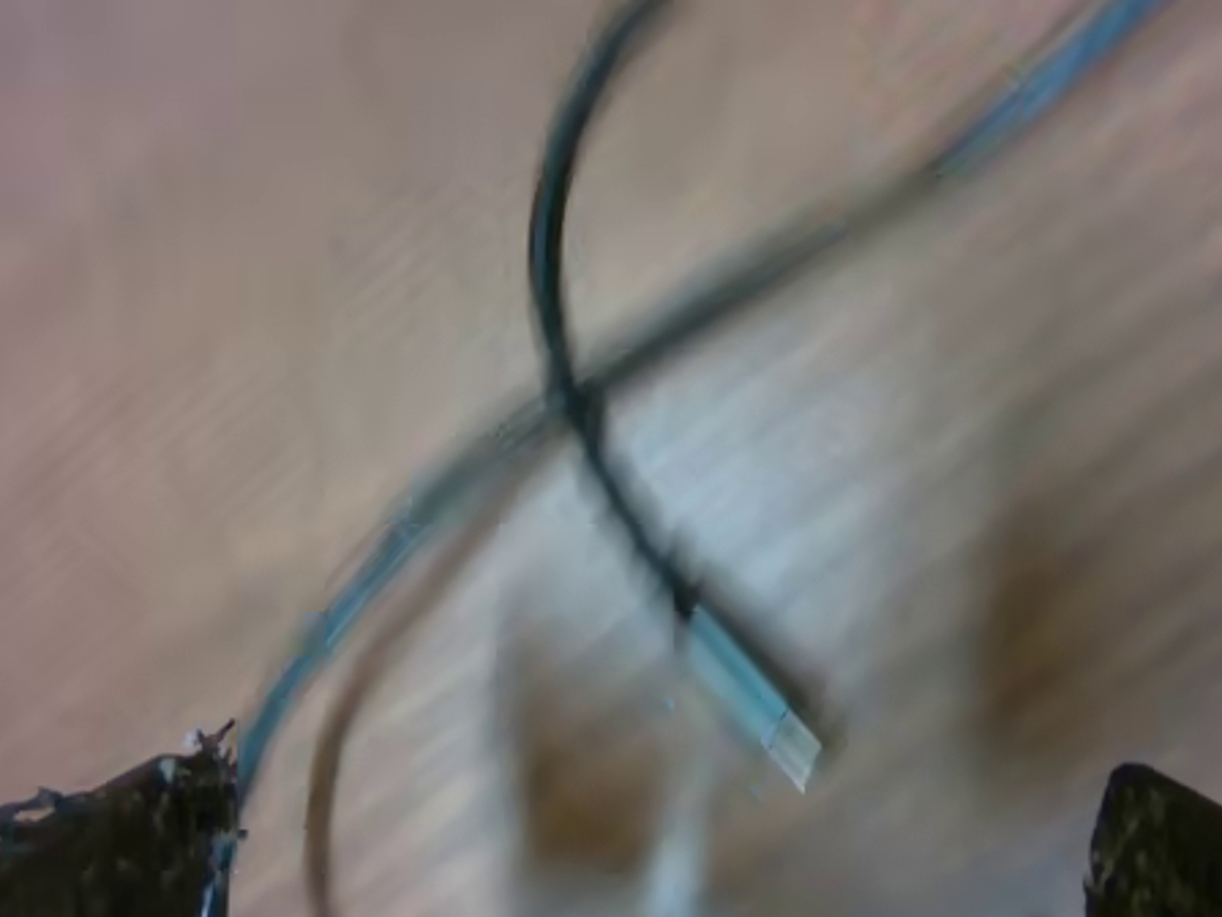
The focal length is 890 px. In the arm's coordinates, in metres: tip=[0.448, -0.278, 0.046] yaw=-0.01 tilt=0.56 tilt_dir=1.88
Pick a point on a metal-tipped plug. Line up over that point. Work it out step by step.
Metal-tipped plug: at (756, 691)
Going straight down, the gripper lands at: (727, 733)
Gap right in the picture ≈ 0.005 m
Gap up in the picture ≈ 0.007 m
Picture right, in the arm's axes = (cos(yaw), sin(yaw)) = (cos(-0.01), sin(-0.01)) = (1.000, -0.010)
Picture up, in the arm's axes = (-sin(yaw), cos(yaw)) = (0.010, 1.000)
Move = gap right * picture right + gap up * picture up = 0.005 * (1.000, -0.010) + 0.007 * (0.010, 1.000) = (0.005, 0.007) m
Goal = tip + move = (0.448, -0.278) + (0.005, 0.007) = (0.453, -0.271) m
Distance to move = sqrt(0.005^2 + 0.007^2) = 0.009 m
Lined up before the move (within 0.02 m)? 0.009 < 0.02, so yes
